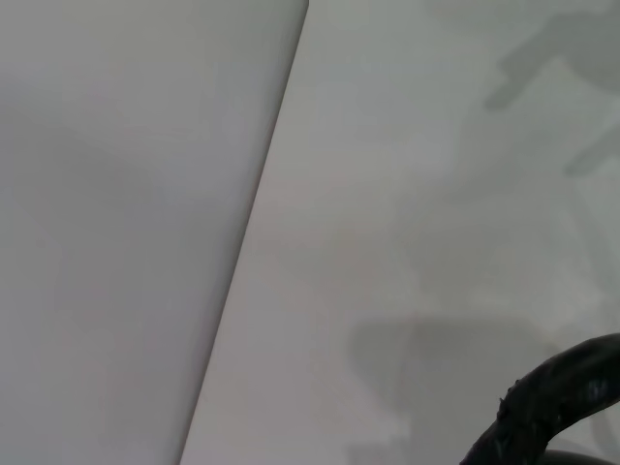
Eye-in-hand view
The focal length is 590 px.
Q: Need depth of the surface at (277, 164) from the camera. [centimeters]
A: 46.5
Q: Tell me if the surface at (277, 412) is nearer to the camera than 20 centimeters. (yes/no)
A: no
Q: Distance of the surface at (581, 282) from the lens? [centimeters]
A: 33.5
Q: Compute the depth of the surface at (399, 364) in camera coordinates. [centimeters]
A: 36.7
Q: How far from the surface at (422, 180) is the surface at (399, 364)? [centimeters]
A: 12.4
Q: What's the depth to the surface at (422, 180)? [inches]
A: 15.7
